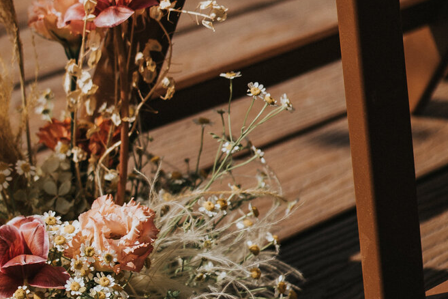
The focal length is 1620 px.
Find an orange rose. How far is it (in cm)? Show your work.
Position in the image: (118, 233)
Endpoints: (80, 218), (153, 245)
Size in the image = sqrt((153 - 80)**2 + (245 - 218)**2) = 78 px
Physical size ~ 5.3 cm
Distance from the camera = focal length * physical size / size in the image = 1620 * 5.3 / 78 = 110.1 cm
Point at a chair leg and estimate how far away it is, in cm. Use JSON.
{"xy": [372, 32], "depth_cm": 105.9}
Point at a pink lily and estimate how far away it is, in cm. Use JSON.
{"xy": [18, 261], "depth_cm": 110.9}
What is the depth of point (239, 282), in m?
1.198
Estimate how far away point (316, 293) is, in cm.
130.9
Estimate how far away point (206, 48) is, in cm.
171.9
